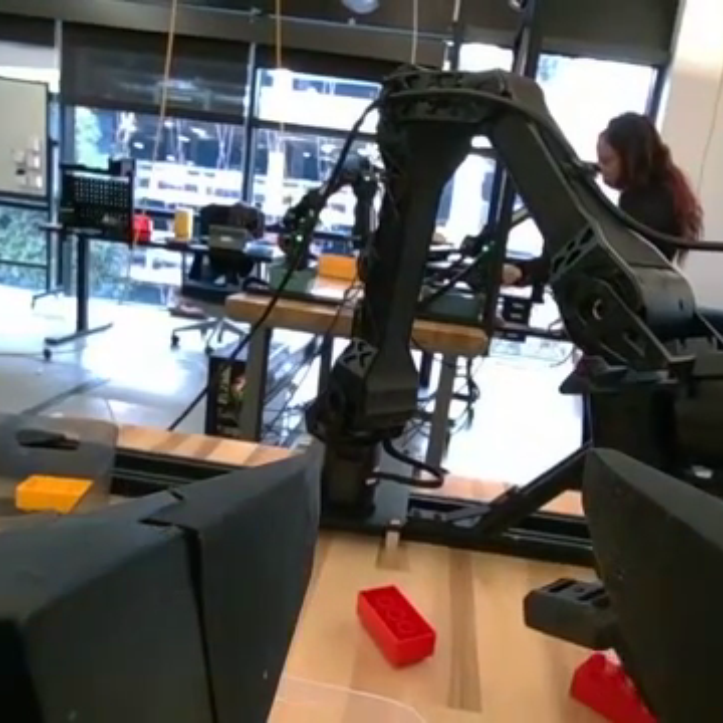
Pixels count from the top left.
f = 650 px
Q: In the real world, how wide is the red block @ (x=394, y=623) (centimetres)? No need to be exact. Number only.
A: 4
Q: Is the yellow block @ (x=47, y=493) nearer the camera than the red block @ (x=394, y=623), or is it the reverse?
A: red block
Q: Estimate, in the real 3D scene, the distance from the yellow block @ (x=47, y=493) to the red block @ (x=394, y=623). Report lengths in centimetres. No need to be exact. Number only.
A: 32
